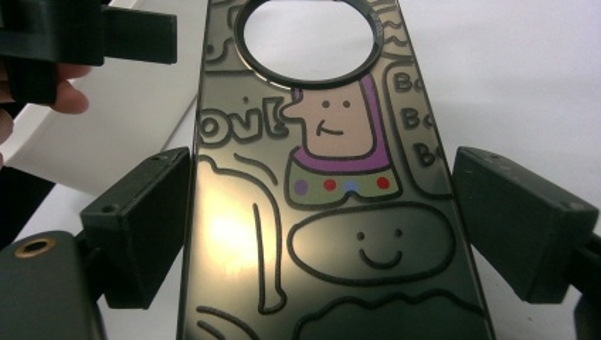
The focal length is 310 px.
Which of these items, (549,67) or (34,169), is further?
(34,169)

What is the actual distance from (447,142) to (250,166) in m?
0.111

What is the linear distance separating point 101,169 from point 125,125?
0.043 metres

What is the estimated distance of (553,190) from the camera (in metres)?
0.066

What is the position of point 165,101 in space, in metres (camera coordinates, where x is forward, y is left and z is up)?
(0.294, 0.128, 0.067)

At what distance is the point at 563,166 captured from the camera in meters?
0.120

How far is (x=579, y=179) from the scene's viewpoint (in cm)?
11.6

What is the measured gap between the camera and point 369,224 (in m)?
0.077

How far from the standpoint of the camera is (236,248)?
3.02 inches

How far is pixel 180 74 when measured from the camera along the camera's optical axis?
301 mm

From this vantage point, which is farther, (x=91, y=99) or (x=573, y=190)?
(x=91, y=99)

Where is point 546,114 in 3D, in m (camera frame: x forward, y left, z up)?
(0.133, -0.108, 0.025)

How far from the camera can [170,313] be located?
0.196 metres

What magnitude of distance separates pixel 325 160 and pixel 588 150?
11.1 cm

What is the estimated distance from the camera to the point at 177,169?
80 mm

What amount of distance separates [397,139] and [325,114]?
0.071ft

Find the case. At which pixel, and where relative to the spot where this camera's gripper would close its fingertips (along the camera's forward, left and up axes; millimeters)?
(333, 206), offset (-34, 0, -1)
